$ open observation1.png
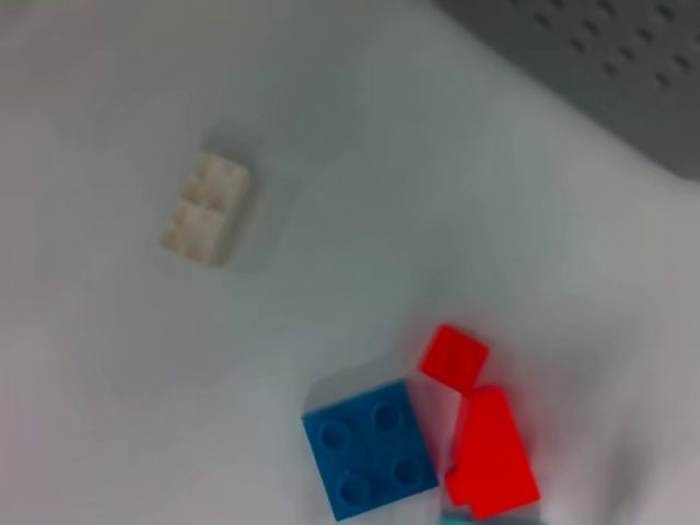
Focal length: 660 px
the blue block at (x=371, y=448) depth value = 18.5 centimetres
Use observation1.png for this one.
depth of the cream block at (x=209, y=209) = 19.2 centimetres
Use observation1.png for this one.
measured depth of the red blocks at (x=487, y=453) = 18.2 centimetres
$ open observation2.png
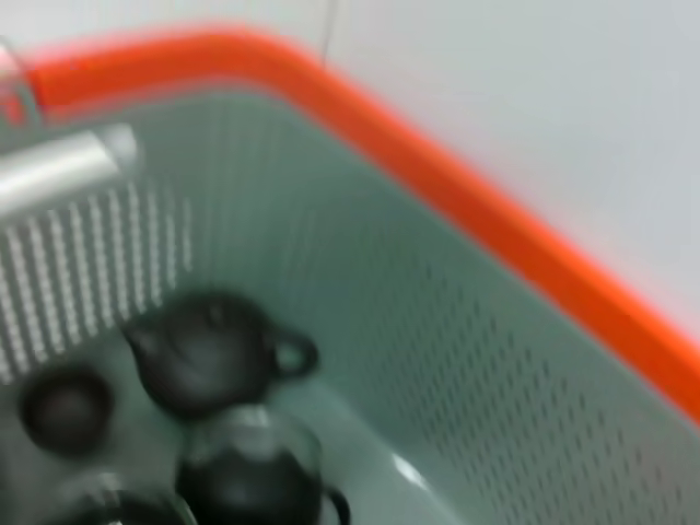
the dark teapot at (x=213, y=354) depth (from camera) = 36.8 centimetres
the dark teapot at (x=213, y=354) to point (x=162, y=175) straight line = 10.1 centimetres
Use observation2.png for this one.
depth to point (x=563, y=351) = 28.7 centimetres
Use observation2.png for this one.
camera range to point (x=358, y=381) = 40.4 centimetres
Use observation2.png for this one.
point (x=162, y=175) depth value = 34.3 centimetres
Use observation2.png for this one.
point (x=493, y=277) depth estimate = 29.5 centimetres
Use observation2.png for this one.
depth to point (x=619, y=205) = 26.6 centimetres
